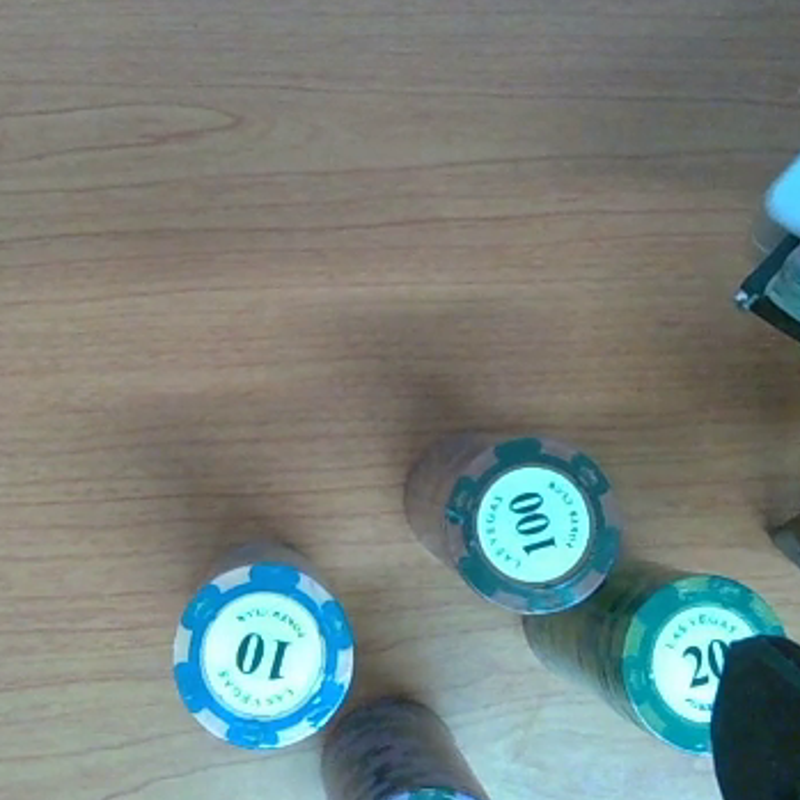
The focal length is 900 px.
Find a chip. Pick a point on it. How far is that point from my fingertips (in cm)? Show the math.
Where the fingertips would meet: pixel (305, 692), depth ≈ 9.5 cm
Chip: pixel (264, 638), depth ≈ 19.6 cm
Forward = object depth - fingertip depth = 19.6 - 9.5 = 10.1 cm
Right of the fingertips ≈ -0.8 cm
Down from the fingertips ≈ 2.5 cm
Distance = √(forward² + right² + down²) = √(10.1² + (-0.8)² + 2.5²) = 10.4 cm
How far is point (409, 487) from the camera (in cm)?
25.9
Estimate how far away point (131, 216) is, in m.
0.274
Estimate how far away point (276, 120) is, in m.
0.279
